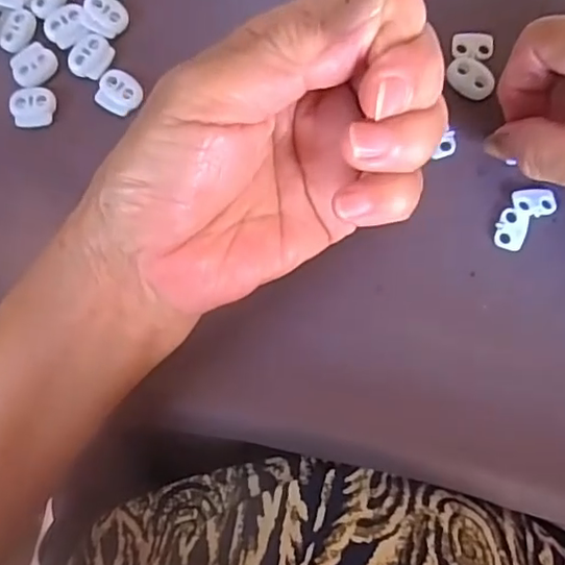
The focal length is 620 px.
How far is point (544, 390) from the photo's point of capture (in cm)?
27.9

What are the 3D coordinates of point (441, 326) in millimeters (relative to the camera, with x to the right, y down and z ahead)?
(70, 20, 280)

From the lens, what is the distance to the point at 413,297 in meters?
0.283

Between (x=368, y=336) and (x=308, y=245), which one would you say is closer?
(x=308, y=245)

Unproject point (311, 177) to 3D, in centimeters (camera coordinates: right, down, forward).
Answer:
(0.9, -3.5, 21.2)

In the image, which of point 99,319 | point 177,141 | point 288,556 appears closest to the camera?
point 177,141

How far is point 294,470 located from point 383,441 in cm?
4.7

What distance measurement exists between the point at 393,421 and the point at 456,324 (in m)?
0.051

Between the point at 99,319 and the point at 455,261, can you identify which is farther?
the point at 455,261

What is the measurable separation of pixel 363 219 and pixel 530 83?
0.397 feet

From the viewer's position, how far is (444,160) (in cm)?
29.2

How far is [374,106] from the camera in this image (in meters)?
0.173

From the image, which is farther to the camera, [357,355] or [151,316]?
[357,355]

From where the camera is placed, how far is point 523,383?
0.279 meters

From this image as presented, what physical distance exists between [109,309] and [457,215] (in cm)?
16.5

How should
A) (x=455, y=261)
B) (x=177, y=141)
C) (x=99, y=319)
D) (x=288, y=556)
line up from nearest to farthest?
1. (x=177, y=141)
2. (x=99, y=319)
3. (x=288, y=556)
4. (x=455, y=261)

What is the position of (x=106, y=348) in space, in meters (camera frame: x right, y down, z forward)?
(-0.061, 0.023, 0.211)

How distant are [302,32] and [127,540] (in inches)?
9.54

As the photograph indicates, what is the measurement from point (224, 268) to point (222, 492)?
0.139m

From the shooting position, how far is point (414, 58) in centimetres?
17.5

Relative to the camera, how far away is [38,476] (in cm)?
22.3

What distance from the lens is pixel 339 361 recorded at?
28.1cm

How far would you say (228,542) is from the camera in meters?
0.269
